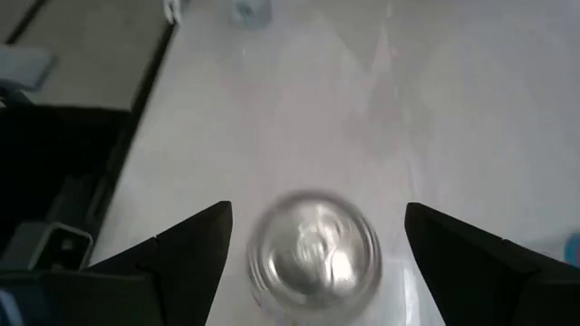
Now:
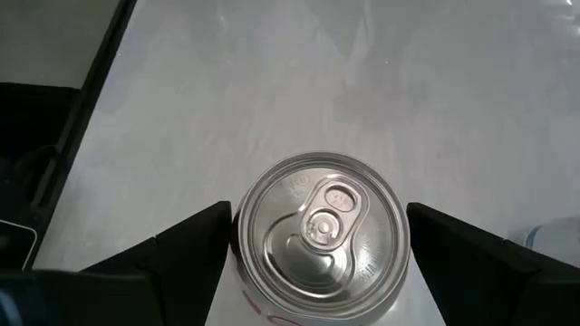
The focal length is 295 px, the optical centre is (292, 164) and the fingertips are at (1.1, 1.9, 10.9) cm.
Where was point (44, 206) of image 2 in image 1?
[97, 217]
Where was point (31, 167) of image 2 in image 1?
[88, 183]
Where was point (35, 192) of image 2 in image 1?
[90, 204]
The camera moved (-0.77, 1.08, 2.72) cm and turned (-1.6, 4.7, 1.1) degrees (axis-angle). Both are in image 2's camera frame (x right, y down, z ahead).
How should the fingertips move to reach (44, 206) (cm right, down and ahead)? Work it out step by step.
In image 1: (97, 217)
Lens distortion: small
Corrected for the turn = (97, 217) rotated by (1.6, -4.7, -1.1) degrees = (62, 216)
Disparity in x = 62 - 44 = 18 px
Pixels from centre = 62 - 292 = -230 px
Depth = (focal length · move right - pixels from centre · move ahead) / disparity = (295 · (-0.77) - (-230) · 2.72) / 18 = (-227.15 - (-625.6)) / 18 = 398.45 / 18 = 22.1 cm
Right of the camera ≈ -18.8 cm
Down from the camera ≈ 3.2 cm
Offset = (right, down, depth) - fingertips = (-18.8, 3.2, 22.1) - (1.1, 1.9, 10.9) = (-19.9, 1.3, 11.2) cm
Between the fingers? no
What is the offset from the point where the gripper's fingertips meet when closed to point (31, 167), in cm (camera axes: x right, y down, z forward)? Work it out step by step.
In image 1: (88, 183)
Lens distortion: small
Corrected for the turn = (88, 183) rotated by (1.6, -4.7, -1.1) degrees = (51, 180)
Disparity in x = 51 - 31 = 20 px
Pixels from centre = 51 - 292 = -241 px
Depth = (focal length · move right - pixels from centre · move ahead) / disparity = (295 · (-0.77) - (-241) · 2.72) / 20 = (-227.15 - (-655.52)) / 20 = 428.37 / 20 = 21.4 cm
Right of the camera ≈ -19.2 cm
Down from the camera ≈ 0.2 cm
Offset = (right, down, depth) - fingertips = (-19.2, 0.2, 21.4) - (1.1, 1.9, 10.9) = (-20.3, -1.7, 10.5) cm
Between the fingers? no
